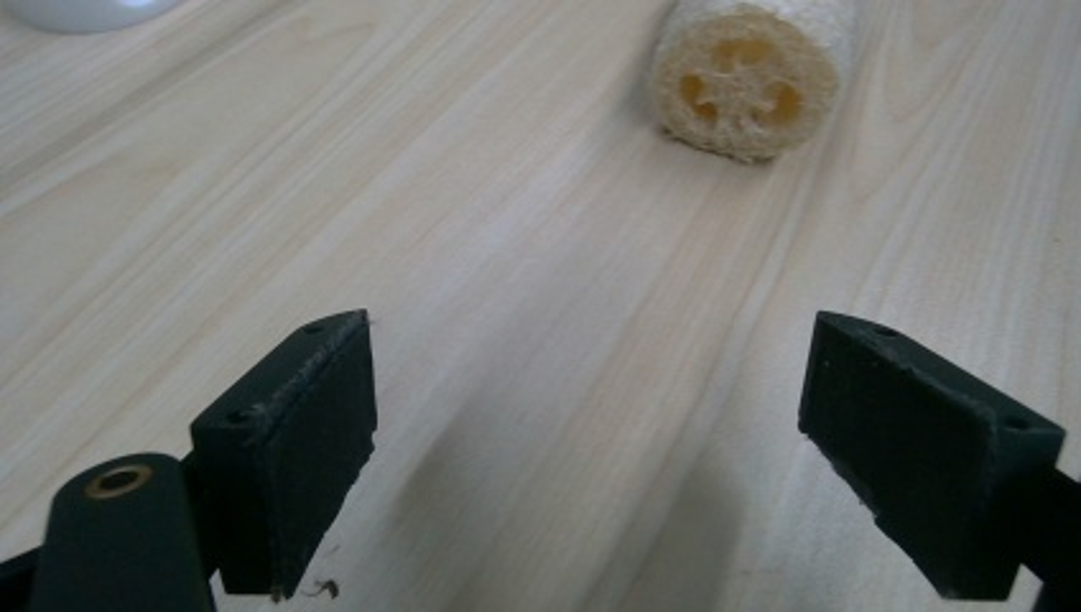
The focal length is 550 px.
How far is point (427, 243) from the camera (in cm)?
14.6
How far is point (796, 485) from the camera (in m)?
0.117
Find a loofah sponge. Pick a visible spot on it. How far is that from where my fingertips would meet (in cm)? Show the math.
Where the fingertips would meet: at (590, 337), depth ≈ 11.2 cm
Loofah sponge: at (753, 57), depth ≈ 13.2 cm
Forward = object depth − fingertip depth = 13.2 − 11.2 = 2.0 cm
Right of the fingertips ≈ 4.1 cm
Down from the fingertips ≈ -6.6 cm
Straight-line distance = √(forward² + right² + down²) = √(2.0² + 4.1² + (-6.6)²) = 8.0 cm
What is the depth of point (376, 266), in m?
0.142
